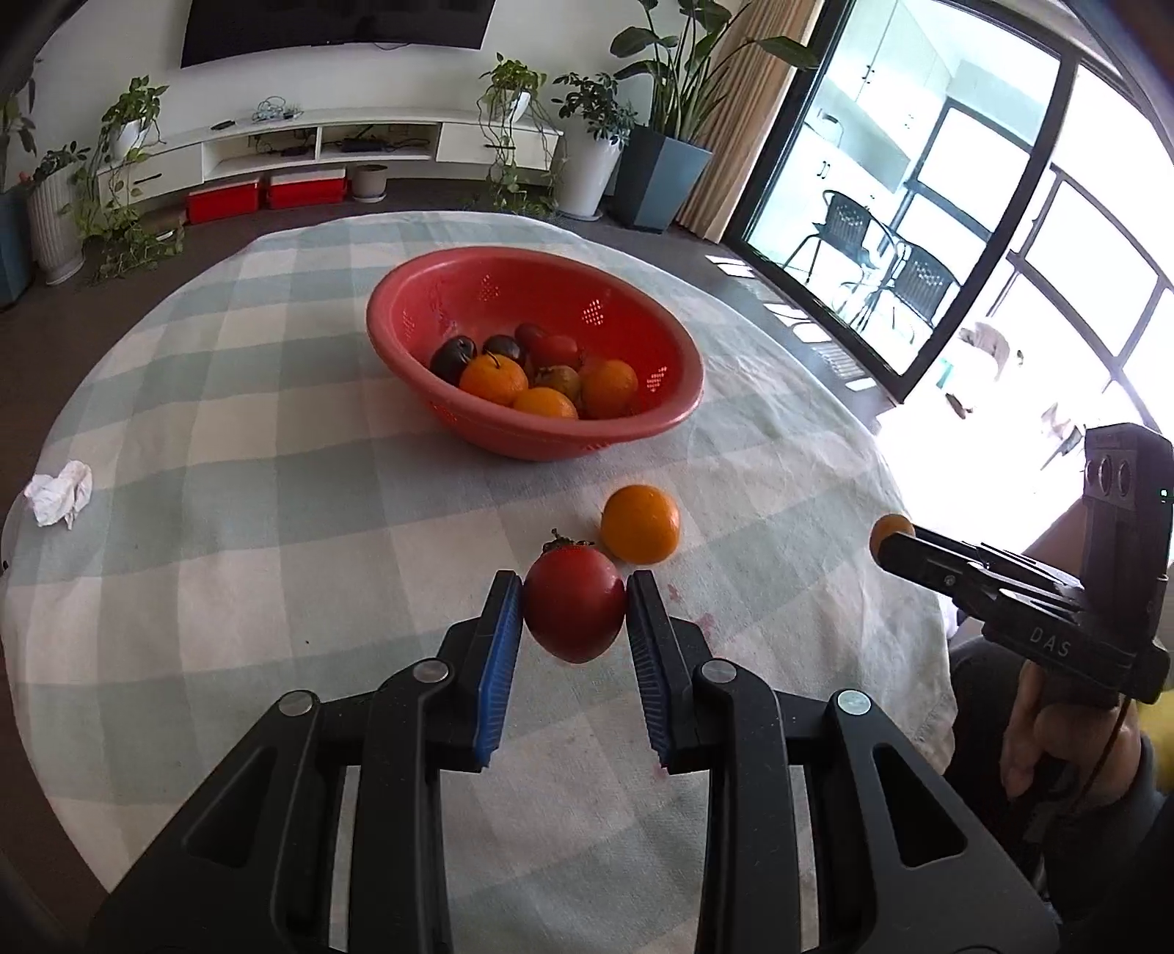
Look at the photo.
[request] If a sonar at the camera pinged, whose echo would come back first, the small red cherry tomato near <572, 594> or the orange near <642, 518>?
[reply] the small red cherry tomato
[request] Suppose the orange near <642, 518> and the small red cherry tomato near <572, 594> traded spots. Would the orange near <642, 518> then be farther from the camera than the small red cherry tomato near <572, 594>?
[reply] no
